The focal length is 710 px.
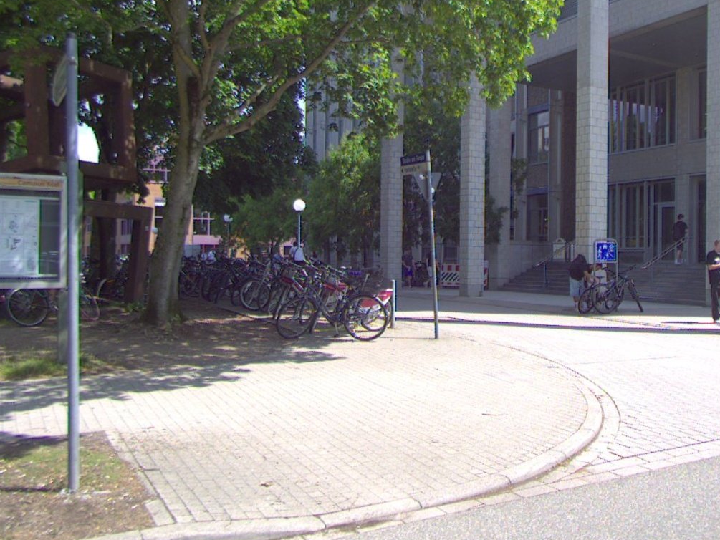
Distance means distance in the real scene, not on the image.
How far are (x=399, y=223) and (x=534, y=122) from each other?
43.1 feet

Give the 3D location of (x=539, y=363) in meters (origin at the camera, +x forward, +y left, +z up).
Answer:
(8.94, -2.31, -1.15)

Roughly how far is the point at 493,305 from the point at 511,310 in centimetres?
116

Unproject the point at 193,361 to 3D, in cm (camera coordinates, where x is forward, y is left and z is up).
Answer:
(896, 205, -109)

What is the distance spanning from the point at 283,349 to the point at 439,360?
227 centimetres

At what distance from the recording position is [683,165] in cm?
2753

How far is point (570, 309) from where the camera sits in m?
17.1

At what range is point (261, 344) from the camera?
1031 cm

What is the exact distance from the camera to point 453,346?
10.2m

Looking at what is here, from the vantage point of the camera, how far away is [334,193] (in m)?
36.1

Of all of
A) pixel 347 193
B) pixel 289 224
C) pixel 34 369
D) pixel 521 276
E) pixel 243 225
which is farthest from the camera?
pixel 243 225

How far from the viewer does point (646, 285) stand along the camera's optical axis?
23.4 metres

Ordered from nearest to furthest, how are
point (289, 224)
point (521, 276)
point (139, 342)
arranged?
point (139, 342) < point (521, 276) < point (289, 224)

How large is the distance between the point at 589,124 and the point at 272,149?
855cm

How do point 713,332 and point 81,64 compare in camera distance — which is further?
point 81,64

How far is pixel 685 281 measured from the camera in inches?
886

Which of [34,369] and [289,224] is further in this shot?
[289,224]

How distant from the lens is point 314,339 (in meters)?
10.8

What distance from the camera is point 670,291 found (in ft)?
72.9

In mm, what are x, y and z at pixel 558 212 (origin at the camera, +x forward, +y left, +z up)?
(35140, -10123, 2819)

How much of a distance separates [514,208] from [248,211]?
22.1 m

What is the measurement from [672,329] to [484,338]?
4.60m
